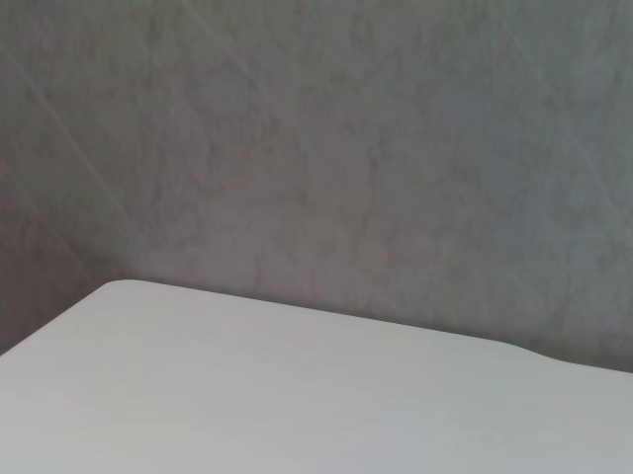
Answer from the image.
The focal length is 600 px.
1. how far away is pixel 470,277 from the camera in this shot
0.543 meters
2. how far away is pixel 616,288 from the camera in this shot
0.529 meters
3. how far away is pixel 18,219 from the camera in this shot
0.579 meters
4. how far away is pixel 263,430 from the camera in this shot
0.366 meters
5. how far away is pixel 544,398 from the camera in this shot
0.461 meters
